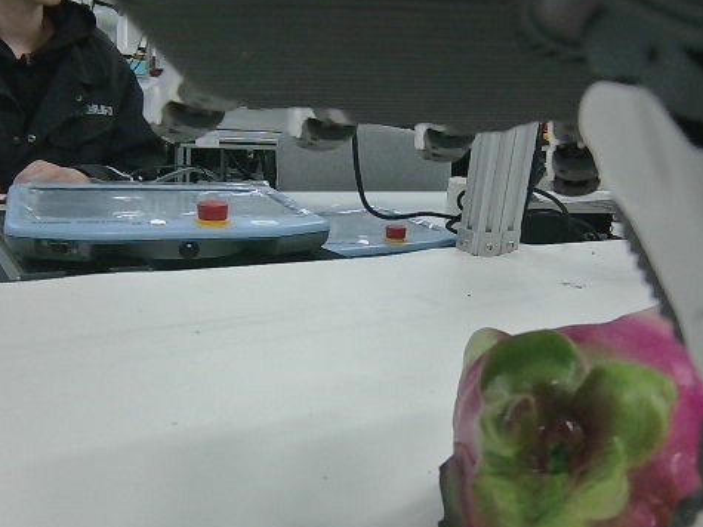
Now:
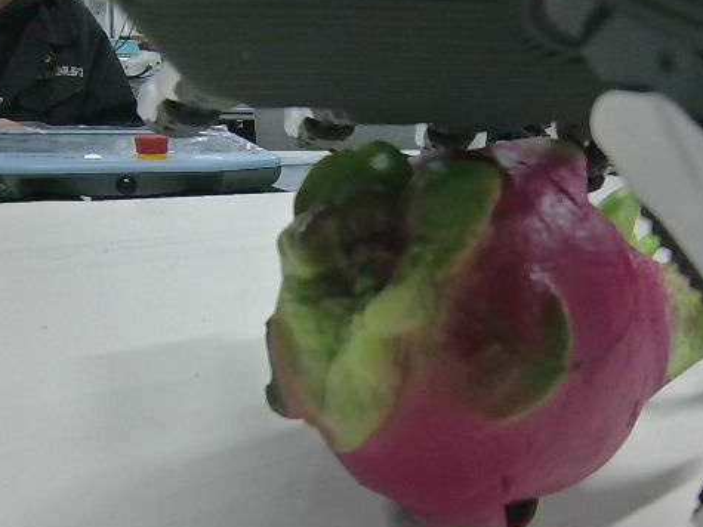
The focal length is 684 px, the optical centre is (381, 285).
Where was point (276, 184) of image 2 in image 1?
[324, 245]
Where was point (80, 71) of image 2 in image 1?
[109, 110]
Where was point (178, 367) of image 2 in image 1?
[305, 468]
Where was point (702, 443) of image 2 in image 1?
out of view
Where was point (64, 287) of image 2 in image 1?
[175, 376]
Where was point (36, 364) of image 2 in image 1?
[180, 465]
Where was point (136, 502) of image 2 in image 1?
out of view
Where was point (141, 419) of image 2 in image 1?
[290, 526]
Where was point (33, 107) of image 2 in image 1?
[63, 144]
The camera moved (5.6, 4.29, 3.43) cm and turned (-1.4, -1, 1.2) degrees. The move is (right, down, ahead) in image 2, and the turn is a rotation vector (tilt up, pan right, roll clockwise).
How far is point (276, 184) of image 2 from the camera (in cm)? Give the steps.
Same point in image 1: (324, 245)
Lens distortion: small
Corrected for the turn = (324, 245) rotated by (1.4, 1, -1.2) degrees = (335, 229)
Parallax in x = 335 − 276 = 59 px
Pixels from centre = 335 − 381 = -46 px
Depth = (focal length × move right − pixels from centre × move ahead) ÷ parallax = (684 × 5.6 − (-46) × 3.43) ÷ 59 = (3830.4 − (-157.78)) ÷ 59 = 3988.18 ÷ 59 = 67.6 cm
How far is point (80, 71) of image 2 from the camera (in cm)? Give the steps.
Same point in image 1: (109, 110)
Lens distortion: small
Corrected for the turn = (109, 110) rotated by (1.4, 1, -1.2) degrees = (117, 99)
Parallax in x = 117 − 80 = 37 px
Pixels from centre = 117 − 381 = -264 px
Depth = (focal length × move right − pixels from centre × move ahead) ÷ parallax = (684 × 5.6 − (-264) × 3.43) ÷ 37 = (3830.4 − (-905.52)) ÷ 37 = 4735.92 ÷ 37 = 128.0 cm
